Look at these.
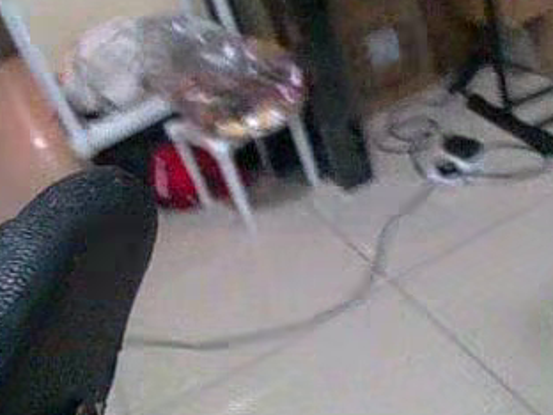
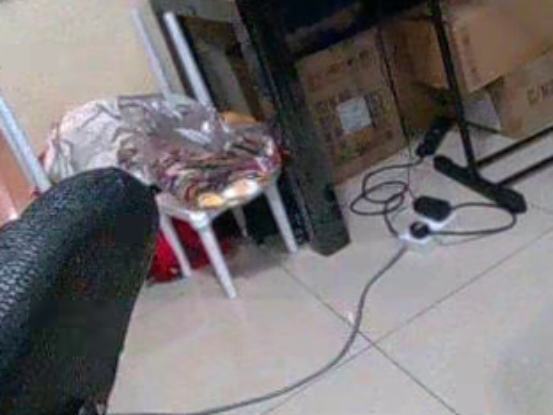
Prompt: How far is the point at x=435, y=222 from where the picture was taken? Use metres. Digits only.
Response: 1.68

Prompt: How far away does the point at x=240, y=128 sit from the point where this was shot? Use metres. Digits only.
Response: 1.66

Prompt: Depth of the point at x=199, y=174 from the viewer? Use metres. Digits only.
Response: 1.65

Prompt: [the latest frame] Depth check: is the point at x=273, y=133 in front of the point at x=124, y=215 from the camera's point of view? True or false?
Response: false

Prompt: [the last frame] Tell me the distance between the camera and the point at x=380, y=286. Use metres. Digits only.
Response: 1.62

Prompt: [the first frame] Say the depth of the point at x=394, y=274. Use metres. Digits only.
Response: 1.43

